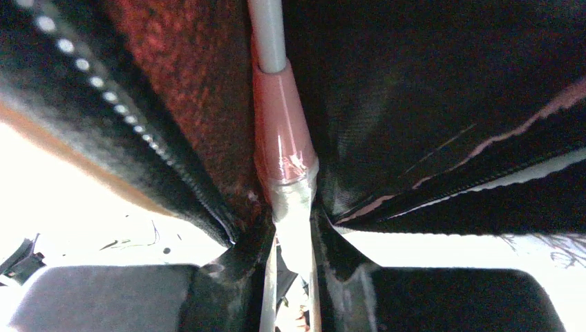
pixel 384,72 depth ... 96 mm
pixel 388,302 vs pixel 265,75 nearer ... pixel 388,302
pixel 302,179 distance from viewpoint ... 116 mm
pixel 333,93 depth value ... 105 mm
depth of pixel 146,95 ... 63 mm
